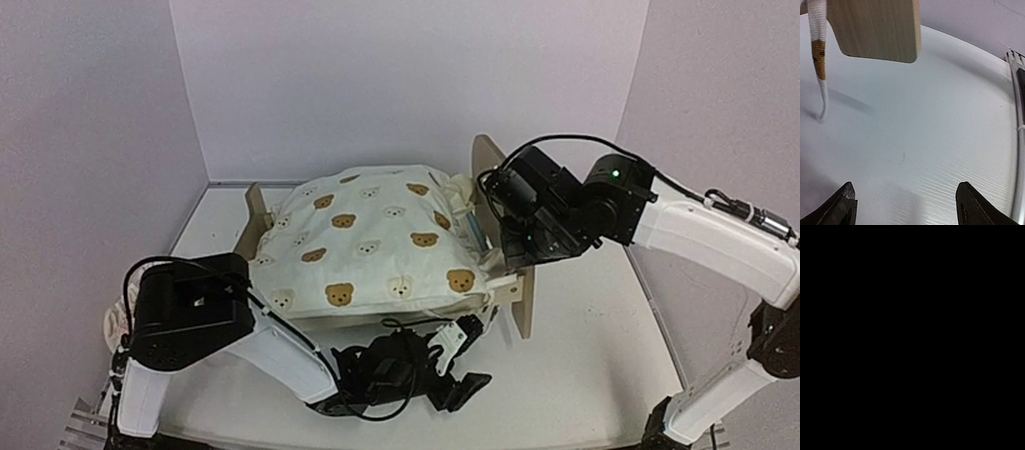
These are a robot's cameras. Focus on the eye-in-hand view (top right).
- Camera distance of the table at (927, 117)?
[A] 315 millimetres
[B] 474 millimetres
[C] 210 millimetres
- C
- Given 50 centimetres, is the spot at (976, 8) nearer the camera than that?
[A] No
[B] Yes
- B
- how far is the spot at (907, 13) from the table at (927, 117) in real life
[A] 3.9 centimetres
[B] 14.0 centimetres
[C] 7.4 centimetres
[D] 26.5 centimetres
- B
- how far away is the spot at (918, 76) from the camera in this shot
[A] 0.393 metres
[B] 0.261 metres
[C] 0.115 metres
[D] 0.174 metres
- B
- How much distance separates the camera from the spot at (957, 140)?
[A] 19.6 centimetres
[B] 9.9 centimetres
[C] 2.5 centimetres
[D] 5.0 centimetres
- A
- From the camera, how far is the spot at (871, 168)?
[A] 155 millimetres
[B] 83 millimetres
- A
